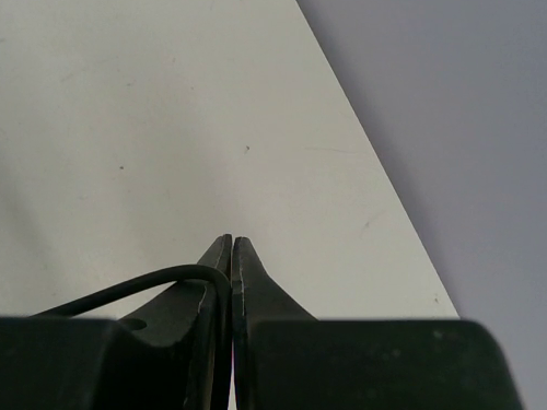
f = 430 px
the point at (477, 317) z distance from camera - 54.5 cm
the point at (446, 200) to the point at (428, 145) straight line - 6.9 cm
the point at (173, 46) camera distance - 46.1 cm
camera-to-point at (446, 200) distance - 51.6 cm
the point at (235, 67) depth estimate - 49.2 cm
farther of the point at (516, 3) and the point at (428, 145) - the point at (428, 145)
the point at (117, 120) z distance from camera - 41.5 cm
